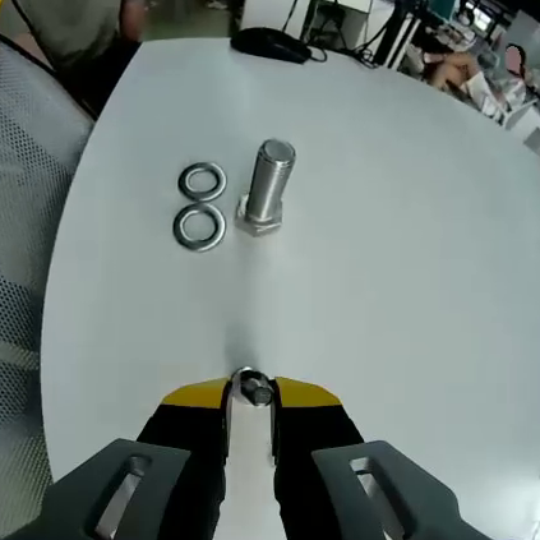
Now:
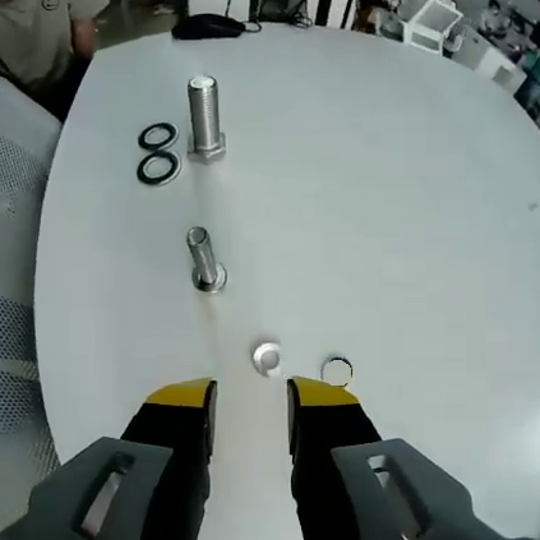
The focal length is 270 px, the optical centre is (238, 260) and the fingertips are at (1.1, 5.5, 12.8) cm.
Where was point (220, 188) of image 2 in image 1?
[267, 269]
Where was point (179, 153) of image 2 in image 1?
[224, 213]
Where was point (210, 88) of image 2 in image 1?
[285, 165]
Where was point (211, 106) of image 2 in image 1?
[280, 181]
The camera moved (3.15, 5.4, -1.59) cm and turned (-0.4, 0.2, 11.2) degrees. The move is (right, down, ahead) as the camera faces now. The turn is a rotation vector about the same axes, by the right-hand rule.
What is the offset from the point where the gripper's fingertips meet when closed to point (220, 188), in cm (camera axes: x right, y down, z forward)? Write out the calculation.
In image 1: (267, 269)
Lens distortion: small
Without the rotation = (267, 269) rotated by (0.4, -0.2, -11.2) degrees = (267, 261)
Shift in y = 261 - 188 = 73 px
Pixels from centre = 261 - 260 = 1 px
Depth = (focal length * move down - pixels from centre * move ahead) / shift = (270 * 5.4 - 1 * (-1.59)) / 73 = (1458 - (-1.59)) / 73 = 1459.59 / 73 = 20.0 cm
Right of the camera ≈ -1.4 cm
Down from the camera ≈ -5.5 cm
Offset = (right, down, depth) - fingertips = (-1.4, -5.5, 20.0) - (1.1, 5.5, 12.8) = (-2.5, -11.0, 7.2) cm
Is that point where the fingertips would close? no
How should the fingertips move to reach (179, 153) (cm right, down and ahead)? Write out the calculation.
In image 1: (224, 213)
Lens distortion: too large to triangulate
Depth ≈ 20.4 cm
Right of the camera ≈ -4.8 cm
Down from the camera ≈ -8.7 cm
Offset = (right, down, depth) - fingertips = (-4.8, -8.7, 20.4) - (1.1, 5.5, 12.8) = (-5.9, -14.2, 7.6) cm
Is that point where the fingertips would close? no
